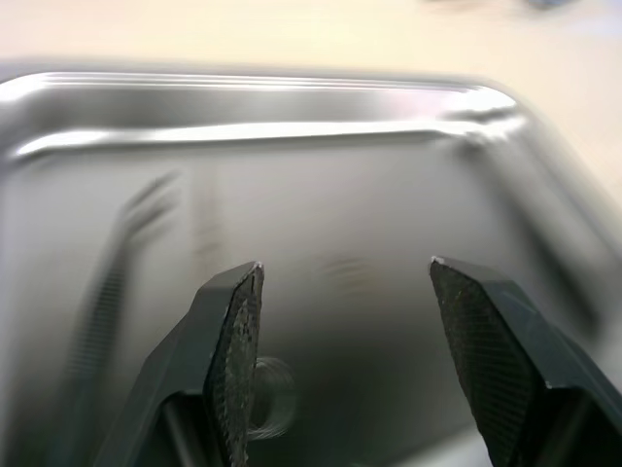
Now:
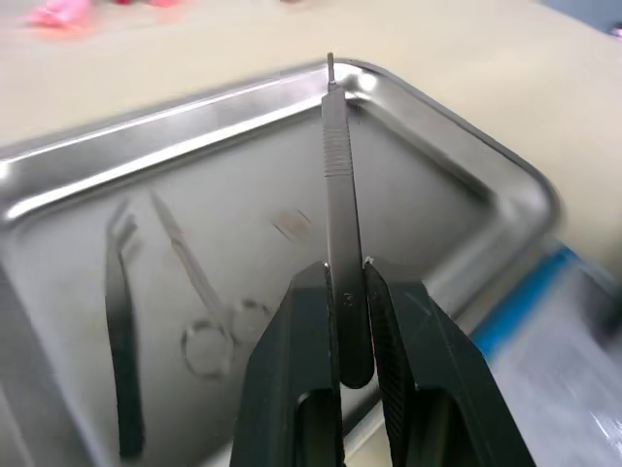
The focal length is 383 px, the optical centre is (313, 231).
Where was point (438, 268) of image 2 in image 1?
hidden
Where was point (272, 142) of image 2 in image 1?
[360, 157]
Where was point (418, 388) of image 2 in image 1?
on the gripper
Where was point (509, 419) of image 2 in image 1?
on the gripper
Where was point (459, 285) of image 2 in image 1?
hidden
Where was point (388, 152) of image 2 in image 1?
[491, 216]
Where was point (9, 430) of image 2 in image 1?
out of view
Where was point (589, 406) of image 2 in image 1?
out of view
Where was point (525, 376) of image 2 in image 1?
out of view
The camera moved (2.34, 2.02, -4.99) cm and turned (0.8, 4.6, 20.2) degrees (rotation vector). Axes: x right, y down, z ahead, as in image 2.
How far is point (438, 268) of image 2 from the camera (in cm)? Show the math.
Same point in image 1: hidden, so can't triangulate
Depth by eye ≈ 21.4 cm
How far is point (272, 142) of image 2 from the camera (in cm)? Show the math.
Same point in image 1: (360, 157)
Lens distortion: small
Corrected for the turn = (360, 157) rotated by (-0.8, -4.6, -20.2) degrees = (302, 156)
Shift in x = 302 - 272 = 30 px
Pixels from centre = 302 - 313 = -11 px
Depth = (focal length × move right - pixels from centre × move ahead) / shift = (383 × 2.34 - (-11) × (-4.99)) / 30 = (896.22 - 54.89) / 30 = 841.33 / 30 = 28.0 cm
